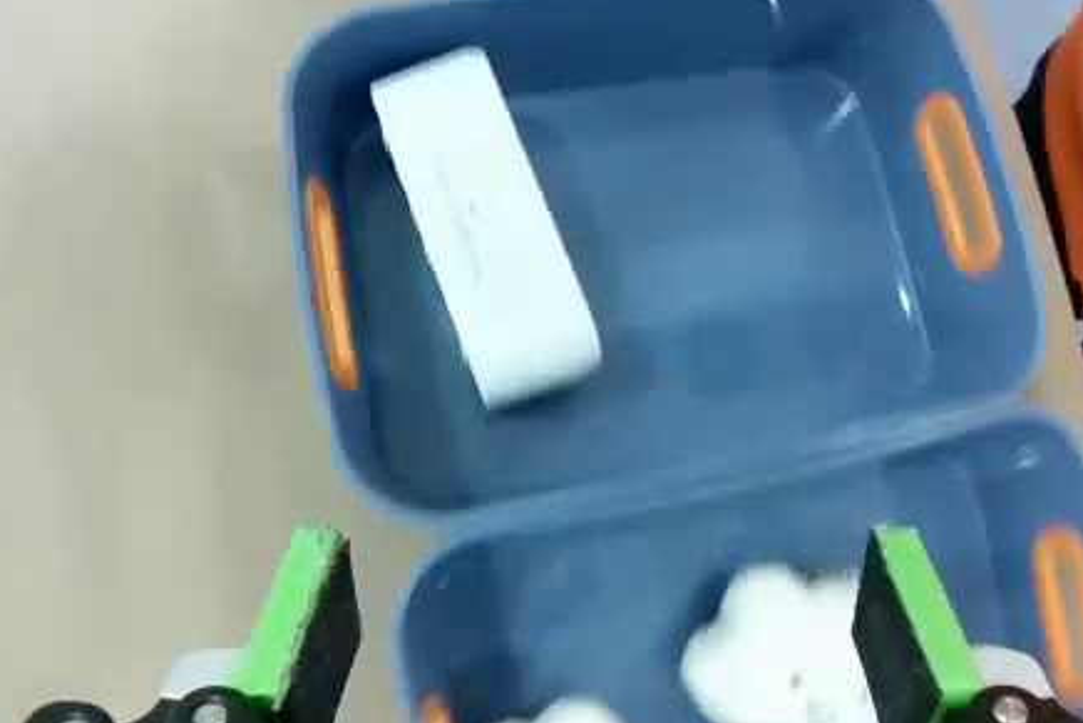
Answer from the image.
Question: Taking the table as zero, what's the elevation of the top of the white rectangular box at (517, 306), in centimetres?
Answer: 8.4

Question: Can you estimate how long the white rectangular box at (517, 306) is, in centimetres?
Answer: 13.3

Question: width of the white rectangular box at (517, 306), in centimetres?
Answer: 4.7

